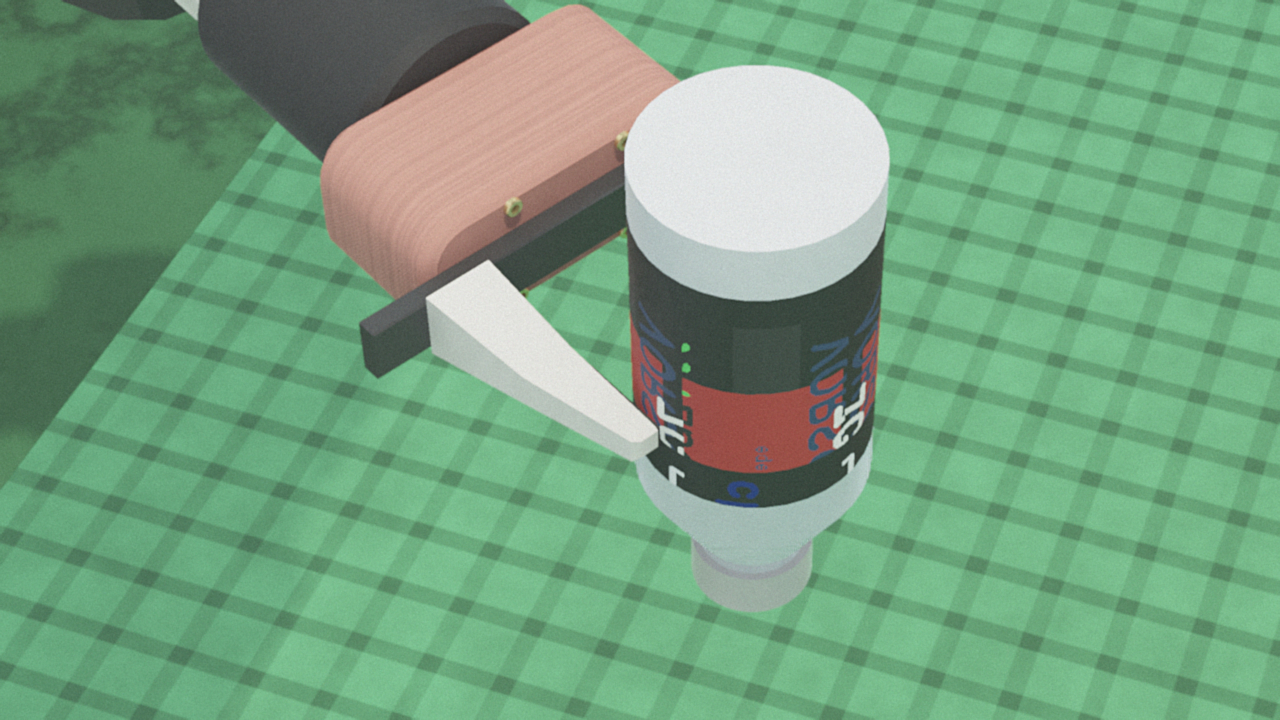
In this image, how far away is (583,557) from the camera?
216.2cm

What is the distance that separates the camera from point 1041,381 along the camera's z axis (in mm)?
2289

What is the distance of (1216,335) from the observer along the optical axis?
7.627 ft

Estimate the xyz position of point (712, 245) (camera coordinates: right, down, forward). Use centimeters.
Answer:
(1.5, -2.4, 61.1)

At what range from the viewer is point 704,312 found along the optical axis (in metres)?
0.627

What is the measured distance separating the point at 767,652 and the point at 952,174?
1.768 feet

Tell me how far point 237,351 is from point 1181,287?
0.754 metres

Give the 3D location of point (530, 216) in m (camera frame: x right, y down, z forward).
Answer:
(-0.026, -0.034, 0.705)

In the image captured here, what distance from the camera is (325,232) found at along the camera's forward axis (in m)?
2.410

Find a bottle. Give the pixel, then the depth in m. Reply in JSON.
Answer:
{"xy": [755, 316], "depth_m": 0.624}

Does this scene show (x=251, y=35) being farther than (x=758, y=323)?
Yes

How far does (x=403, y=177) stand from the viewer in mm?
698

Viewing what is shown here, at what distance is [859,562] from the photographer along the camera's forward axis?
2.159 metres

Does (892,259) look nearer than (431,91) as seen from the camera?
No

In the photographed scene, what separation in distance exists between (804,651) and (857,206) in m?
1.504

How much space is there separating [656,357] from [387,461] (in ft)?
5.229

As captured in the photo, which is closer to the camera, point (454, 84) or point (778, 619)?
point (454, 84)

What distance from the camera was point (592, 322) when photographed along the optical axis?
233.6 centimetres
